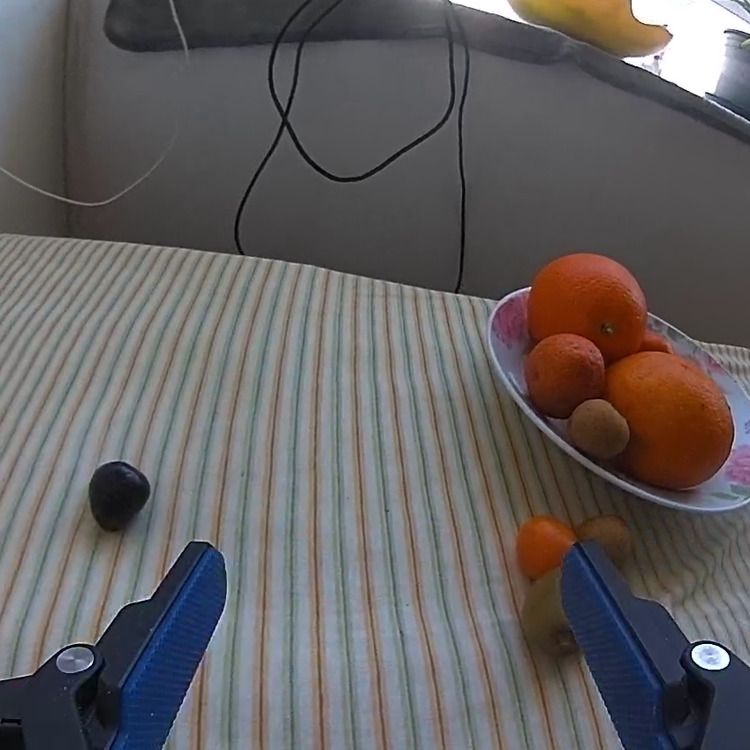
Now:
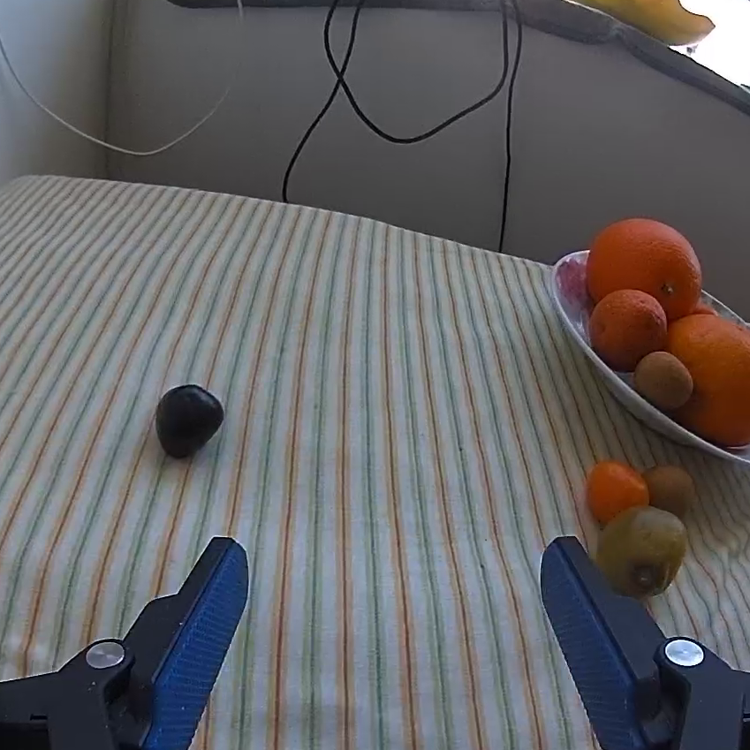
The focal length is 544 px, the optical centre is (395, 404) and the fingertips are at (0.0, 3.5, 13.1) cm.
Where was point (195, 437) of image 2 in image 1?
[125, 511]
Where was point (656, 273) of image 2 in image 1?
[594, 313]
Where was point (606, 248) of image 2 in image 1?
[545, 288]
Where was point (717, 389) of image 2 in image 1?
[656, 434]
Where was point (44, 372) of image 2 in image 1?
out of view
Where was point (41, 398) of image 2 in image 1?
out of view
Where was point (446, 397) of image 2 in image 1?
[375, 457]
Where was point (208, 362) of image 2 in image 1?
[141, 432]
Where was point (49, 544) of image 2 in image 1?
out of view
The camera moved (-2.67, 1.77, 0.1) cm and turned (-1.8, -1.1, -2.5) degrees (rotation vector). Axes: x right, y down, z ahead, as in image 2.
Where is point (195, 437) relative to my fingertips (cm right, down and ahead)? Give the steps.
Same point in image 1: (125, 511)
Lens distortion: too large to triangulate
Estimated depth ≈ 17.5 cm
Right of the camera ≈ -6.8 cm
Down from the camera ≈ 1.1 cm
From the fingertips = (right, down, depth) - fingertips = (-6.8, 1.1, 17.5) - (0.0, 3.5, 13.1) = (-6.8, -2.4, 4.4) cm
Between the fingers? no
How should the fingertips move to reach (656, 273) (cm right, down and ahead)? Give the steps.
Same point in image 1: (594, 313)
Lens distortion: too large to triangulate
Estimated depth ≈ 24.0 cm
Right of the camera ≈ 12.9 cm
Down from the camera ≈ -6.4 cm
From the fingertips = (right, down, depth) - fingertips = (12.9, -6.4, 24.0) - (0.0, 3.5, 13.1) = (12.9, -9.9, 10.9) cm
Between the fingers? no
